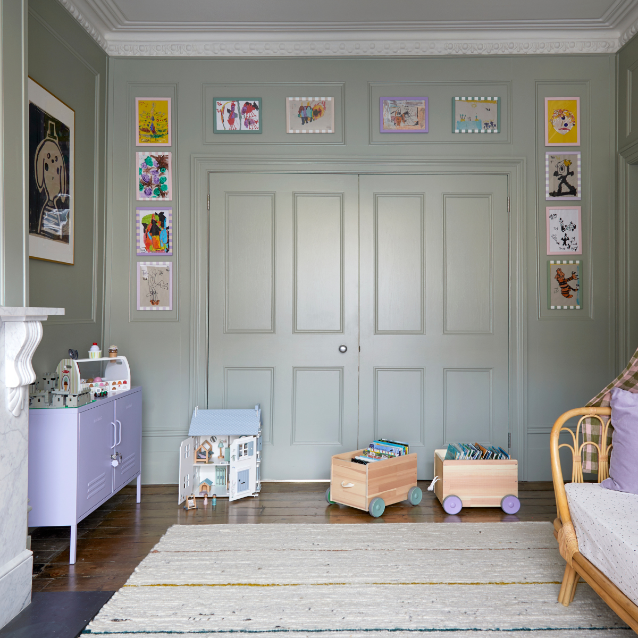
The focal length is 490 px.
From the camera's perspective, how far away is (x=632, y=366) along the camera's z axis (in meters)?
2.24

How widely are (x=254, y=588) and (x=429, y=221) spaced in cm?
257

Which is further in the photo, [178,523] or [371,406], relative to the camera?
[371,406]

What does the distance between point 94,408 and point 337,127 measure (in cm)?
244

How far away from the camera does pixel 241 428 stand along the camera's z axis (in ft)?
10.3

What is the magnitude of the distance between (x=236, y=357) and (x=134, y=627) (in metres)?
1.94

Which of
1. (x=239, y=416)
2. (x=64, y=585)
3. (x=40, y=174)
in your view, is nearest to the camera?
(x=64, y=585)

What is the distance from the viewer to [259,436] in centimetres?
330

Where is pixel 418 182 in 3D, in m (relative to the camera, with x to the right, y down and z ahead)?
(0.71, -0.98, 3.53)

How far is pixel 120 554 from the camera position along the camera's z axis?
239 centimetres

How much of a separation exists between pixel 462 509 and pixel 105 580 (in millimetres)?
2007

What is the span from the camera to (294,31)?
11.3 ft

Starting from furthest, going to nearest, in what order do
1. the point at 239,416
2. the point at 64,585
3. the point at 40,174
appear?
the point at 239,416
the point at 40,174
the point at 64,585

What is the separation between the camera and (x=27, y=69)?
2420 millimetres

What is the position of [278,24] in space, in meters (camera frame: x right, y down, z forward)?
(-0.28, -2.01, 3.37)

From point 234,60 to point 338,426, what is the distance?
8.88 feet

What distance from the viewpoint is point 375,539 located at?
2545mm

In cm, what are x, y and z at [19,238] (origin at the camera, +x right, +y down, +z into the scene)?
(-124, -33, 204)

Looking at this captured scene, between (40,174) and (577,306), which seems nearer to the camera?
(40,174)

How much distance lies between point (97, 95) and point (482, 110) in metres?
2.68

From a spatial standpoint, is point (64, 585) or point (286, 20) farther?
point (286, 20)

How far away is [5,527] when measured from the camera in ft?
6.25

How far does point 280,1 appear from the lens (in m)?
3.13
